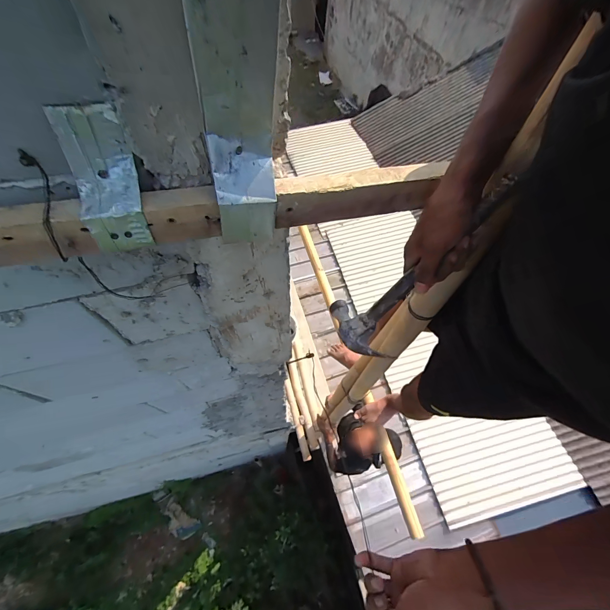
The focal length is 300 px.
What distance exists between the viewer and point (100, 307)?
1.680 ft

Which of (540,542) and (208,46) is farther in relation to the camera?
(540,542)

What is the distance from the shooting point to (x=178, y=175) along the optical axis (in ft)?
1.101

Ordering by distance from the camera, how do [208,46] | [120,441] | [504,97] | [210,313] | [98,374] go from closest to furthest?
[208,46], [504,97], [210,313], [98,374], [120,441]

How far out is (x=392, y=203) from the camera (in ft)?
1.368

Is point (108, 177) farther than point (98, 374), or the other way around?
point (98, 374)

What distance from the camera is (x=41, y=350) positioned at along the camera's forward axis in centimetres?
57.7

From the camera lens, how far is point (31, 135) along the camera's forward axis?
11.12 inches

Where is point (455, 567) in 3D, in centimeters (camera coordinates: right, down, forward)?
(17.2, 30.0, 33.8)

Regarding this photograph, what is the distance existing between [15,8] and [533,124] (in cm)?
45.1

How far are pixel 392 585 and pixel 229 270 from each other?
0.489 meters

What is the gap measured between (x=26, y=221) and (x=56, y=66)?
145 millimetres

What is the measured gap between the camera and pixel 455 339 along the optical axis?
23.07 inches

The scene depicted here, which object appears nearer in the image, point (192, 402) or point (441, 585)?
point (441, 585)

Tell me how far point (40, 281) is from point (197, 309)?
0.239m

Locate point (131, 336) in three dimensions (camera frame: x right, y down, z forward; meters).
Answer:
(-0.361, 0.066, 0.619)

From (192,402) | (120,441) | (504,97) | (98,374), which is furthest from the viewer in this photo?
(120,441)

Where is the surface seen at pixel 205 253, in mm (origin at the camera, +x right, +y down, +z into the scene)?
(-150, -77, 450)

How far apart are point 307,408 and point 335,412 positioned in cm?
40.3

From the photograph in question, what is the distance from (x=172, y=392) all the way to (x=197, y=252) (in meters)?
0.696

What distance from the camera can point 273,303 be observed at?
2.074 ft

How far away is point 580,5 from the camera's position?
0.252 metres

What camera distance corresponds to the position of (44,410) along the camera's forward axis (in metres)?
0.792
